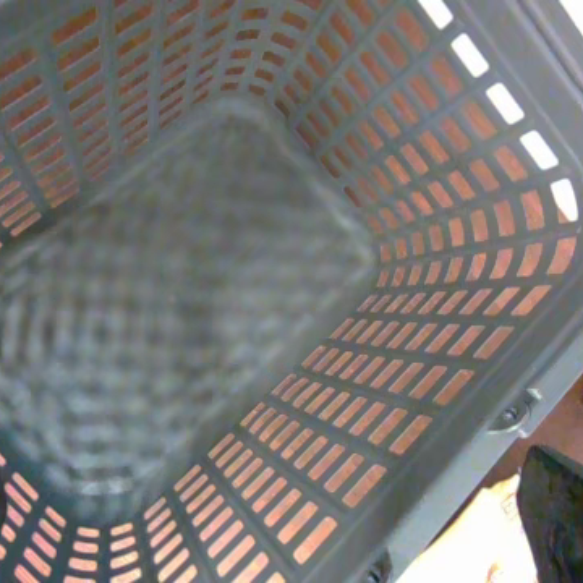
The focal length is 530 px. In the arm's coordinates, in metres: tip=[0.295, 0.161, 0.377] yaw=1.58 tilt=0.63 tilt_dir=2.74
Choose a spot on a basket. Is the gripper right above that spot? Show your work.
Basket: at (216, 253)
Going straight down, the gripper lands at: (142, 379)
Gap right in the picture ≈ 0.060 m
Gap up in the picture ≈ 0.110 m
Picture right, in the arm's axes = (cos(yaw), sin(yaw)) = (cos(1.58), sin(1.58)) = (-0.009, 1.000)
Picture up, in the arm's axes = (-sin(yaw), cos(yaw)) = (-1.000, -0.009)
Move = gap right * picture right + gap up * picture up = 0.060 * (-0.009, 1.000) + 0.110 * (-1.000, -0.009) = (-0.111, 0.059) m
Target = tip + move = (0.295, 0.161) + (-0.111, 0.059) = (0.184, 0.220) m
Length of the move = sqrt((-0.111)^2 + 0.059^2) = 0.126 m
Lined up (within 0.02 m)? 0.126 >= 0.02, so no
